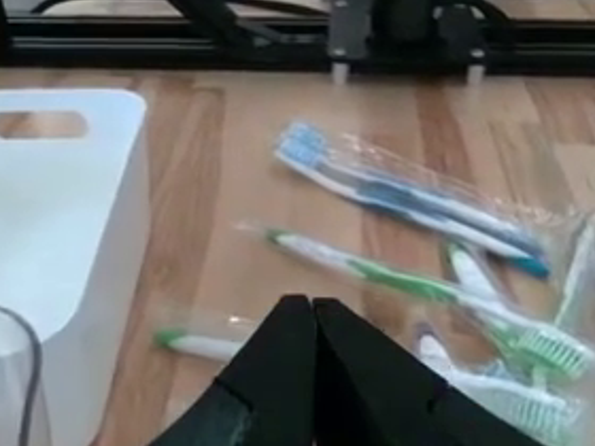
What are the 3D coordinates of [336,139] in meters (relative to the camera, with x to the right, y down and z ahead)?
(0.026, -0.059, 0.487)

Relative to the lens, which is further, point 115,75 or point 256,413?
point 115,75

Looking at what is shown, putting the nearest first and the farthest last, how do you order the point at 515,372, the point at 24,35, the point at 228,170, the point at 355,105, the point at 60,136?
the point at 515,372 < the point at 60,136 < the point at 228,170 < the point at 355,105 < the point at 24,35

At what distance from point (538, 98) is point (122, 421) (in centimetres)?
39.5

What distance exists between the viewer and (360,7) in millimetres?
603

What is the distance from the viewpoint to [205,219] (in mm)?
417

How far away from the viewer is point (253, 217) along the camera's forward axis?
419 mm

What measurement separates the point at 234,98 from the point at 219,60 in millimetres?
56

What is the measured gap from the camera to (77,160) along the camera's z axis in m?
0.398

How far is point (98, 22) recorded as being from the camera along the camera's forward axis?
0.618 metres

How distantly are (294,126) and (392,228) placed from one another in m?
0.114

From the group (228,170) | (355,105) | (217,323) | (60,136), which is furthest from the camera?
(355,105)

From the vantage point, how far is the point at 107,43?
593 millimetres

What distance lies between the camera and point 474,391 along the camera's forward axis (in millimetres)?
281

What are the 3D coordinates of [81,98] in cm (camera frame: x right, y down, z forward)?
(-12.2, -7.0, 37.8)

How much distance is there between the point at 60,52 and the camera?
58.1cm

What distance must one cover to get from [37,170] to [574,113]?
1.247 ft

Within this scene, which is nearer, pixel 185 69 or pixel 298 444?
pixel 298 444

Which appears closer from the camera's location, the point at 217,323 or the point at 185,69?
the point at 217,323

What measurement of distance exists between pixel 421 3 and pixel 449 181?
179mm

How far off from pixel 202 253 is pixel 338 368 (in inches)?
12.37

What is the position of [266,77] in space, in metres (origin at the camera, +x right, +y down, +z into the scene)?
(-0.027, -0.121, 0.569)

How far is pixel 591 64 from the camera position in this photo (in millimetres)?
567
